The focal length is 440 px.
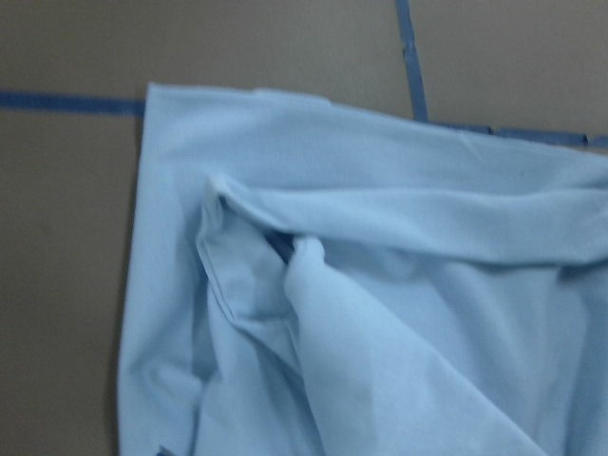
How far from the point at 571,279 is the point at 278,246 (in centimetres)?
19.3

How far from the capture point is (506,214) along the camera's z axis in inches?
10.35

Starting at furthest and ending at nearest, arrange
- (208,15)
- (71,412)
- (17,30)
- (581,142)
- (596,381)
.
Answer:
(581,142) > (596,381) > (208,15) > (17,30) > (71,412)

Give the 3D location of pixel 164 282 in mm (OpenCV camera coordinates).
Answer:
(-65, 24, 206)

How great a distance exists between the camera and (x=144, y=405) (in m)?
0.19

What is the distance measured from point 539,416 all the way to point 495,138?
170 mm

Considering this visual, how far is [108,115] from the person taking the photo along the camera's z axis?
0.718 ft

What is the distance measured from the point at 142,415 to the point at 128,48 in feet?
0.59

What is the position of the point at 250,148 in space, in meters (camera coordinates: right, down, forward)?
(-0.028, -0.043, 0.231)

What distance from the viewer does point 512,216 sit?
10.39 inches

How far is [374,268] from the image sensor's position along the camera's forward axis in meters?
0.24

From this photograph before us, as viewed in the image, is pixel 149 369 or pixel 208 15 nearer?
pixel 149 369

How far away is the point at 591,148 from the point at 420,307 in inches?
7.11

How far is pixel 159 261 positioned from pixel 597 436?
0.869 feet

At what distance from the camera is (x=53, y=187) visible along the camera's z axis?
0.676 feet

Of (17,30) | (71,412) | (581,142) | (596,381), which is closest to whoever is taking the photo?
(71,412)

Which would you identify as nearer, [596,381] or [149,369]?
[149,369]

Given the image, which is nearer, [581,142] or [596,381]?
[596,381]

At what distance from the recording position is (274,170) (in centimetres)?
23.5

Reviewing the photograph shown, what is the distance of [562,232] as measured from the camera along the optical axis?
0.28m

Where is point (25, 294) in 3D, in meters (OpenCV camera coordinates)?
(-0.123, 0.028, 0.194)

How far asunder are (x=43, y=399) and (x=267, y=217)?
126 mm

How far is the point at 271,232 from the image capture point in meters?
0.23
